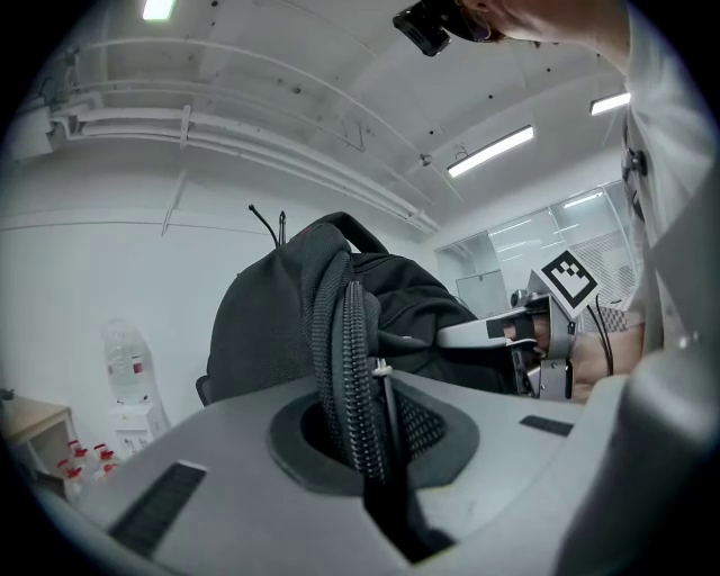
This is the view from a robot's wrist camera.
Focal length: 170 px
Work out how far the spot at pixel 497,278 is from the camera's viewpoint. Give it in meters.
Somewhere near 2.619 m.

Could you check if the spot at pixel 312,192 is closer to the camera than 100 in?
Yep.

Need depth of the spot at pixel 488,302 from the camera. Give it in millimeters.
Roughly 2759 mm.

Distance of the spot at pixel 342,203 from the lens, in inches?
Its depth is about 91.6 in.

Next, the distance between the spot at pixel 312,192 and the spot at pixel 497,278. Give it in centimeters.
Looks like 335.0 cm.

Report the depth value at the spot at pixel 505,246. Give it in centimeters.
234.9 cm or so.

